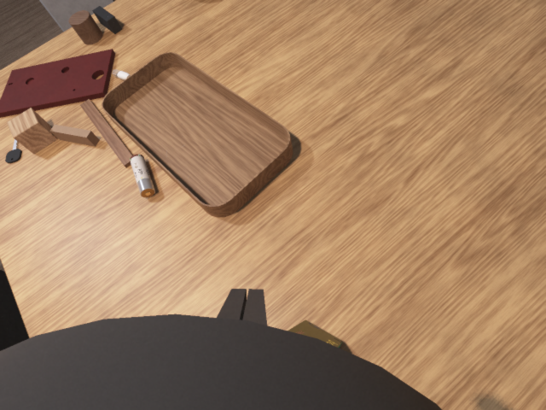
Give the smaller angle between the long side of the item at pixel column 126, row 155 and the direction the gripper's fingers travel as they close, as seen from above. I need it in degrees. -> 50°.
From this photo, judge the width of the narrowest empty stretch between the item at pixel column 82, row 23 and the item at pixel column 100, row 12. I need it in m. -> 0.013 metres.
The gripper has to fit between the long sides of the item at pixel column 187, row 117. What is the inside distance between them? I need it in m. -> 0.154 metres.
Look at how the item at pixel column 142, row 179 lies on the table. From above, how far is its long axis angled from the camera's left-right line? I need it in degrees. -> 65°.
